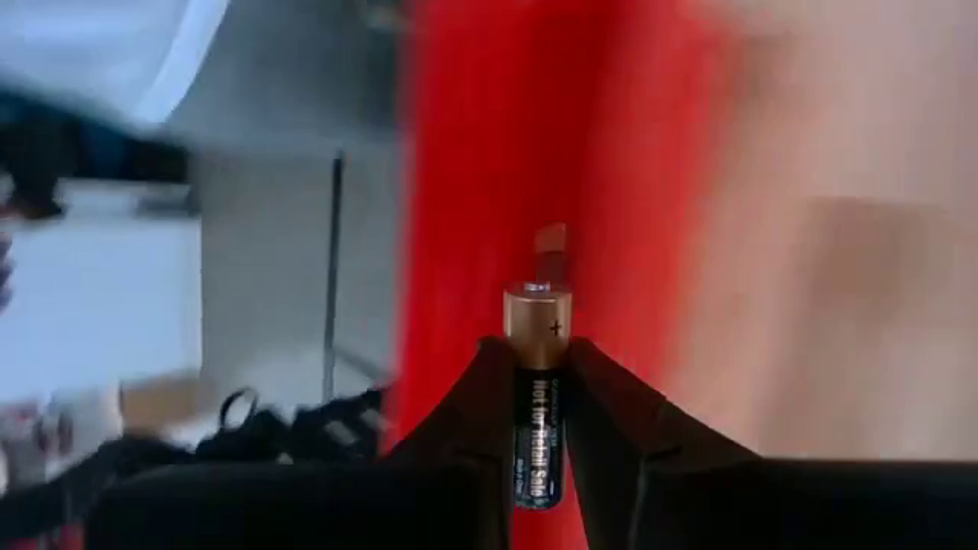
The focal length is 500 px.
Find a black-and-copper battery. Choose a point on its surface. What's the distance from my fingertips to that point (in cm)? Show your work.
Where the fingertips would meet: at (547, 361), depth ≈ 10.9 cm
Black-and-copper battery: at (535, 300), depth ≈ 9.9 cm
Ahead = object depth - fingertip depth = 9.9 - 10.9 = -1.0 cm
Right of the fingertips ≈ -0.3 cm
Down from the fingertips ≈ -1.4 cm
Straight-line distance = sqrt(ahead^2 + right^2 + down^2) = sqrt((-1.0)^2 + (-0.3)^2 + (-1.4)^2) = 1.7 cm
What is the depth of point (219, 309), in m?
2.057
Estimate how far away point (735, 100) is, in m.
0.222
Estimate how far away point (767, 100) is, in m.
0.214
